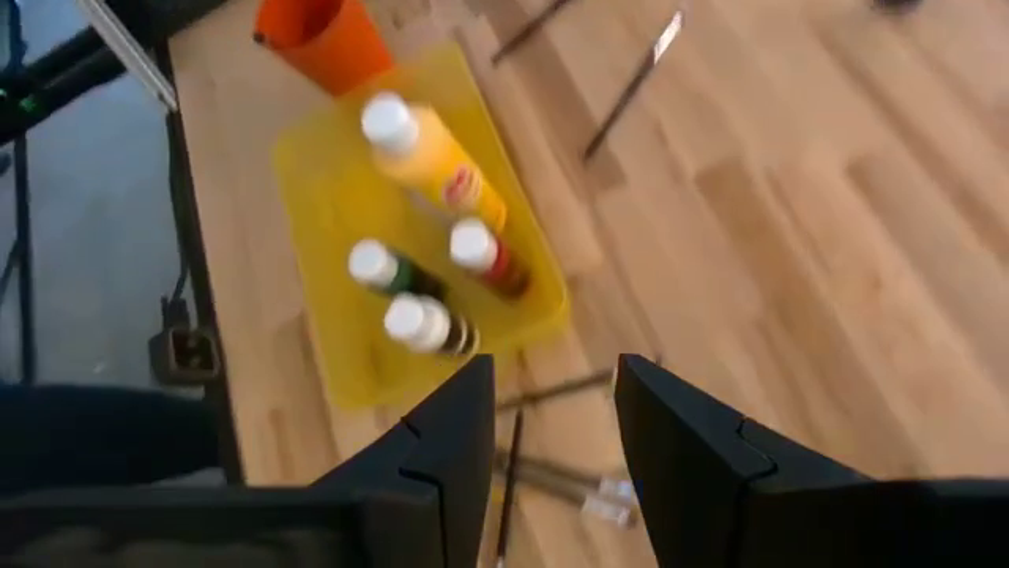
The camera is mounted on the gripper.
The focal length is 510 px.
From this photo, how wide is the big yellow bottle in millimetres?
41
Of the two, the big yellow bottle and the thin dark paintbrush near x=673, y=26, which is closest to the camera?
big yellow bottle
